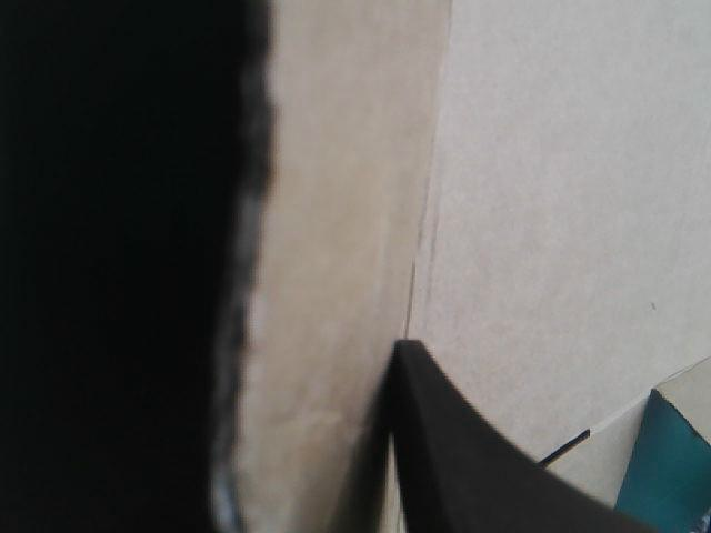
(1) What's the distance to the point at (x=543, y=21) from the camera position? Answer in a sentence.
Solution: The depth at the point at (x=543, y=21) is 13.6 cm.
(2) What distance separates the point at (x=543, y=21) from the point at (x=599, y=156)? Answer in a sentence.
Solution: The distance from the point at (x=543, y=21) to the point at (x=599, y=156) is 5.4 cm.
(3) Can you tell how far the point at (x=531, y=446) is from the camera? Answer in a sentence.
Solution: Looking through the camera, the point at (x=531, y=446) is about 20.5 cm away.
(4) Checking: how far is the point at (x=413, y=425) from my camera right now? Answer in a sentence.
Solution: The camera sees the point at (x=413, y=425) at a depth of 8.8 cm.
(5) What is the depth value of the point at (x=594, y=502)? Answer in a sentence.
Solution: From the lens, the point at (x=594, y=502) is about 6.3 cm away.
(6) What is the true 3D distance from the point at (x=531, y=446) to the point at (x=594, y=502)? Answer in a sentence.
Solution: Measured in 3D, the distance from the point at (x=531, y=446) to the point at (x=594, y=502) is 15.5 cm.
(7) What's the depth of the point at (x=554, y=139) in this frame? Answer in a sentence.
Solution: The point at (x=554, y=139) sits 15.5 cm from the camera.
(8) How far are the point at (x=413, y=425) and the point at (x=554, y=139) from each other? Answer in a sentence.
Solution: Measured in 3D, the distance from the point at (x=413, y=425) to the point at (x=554, y=139) is 10.0 cm.
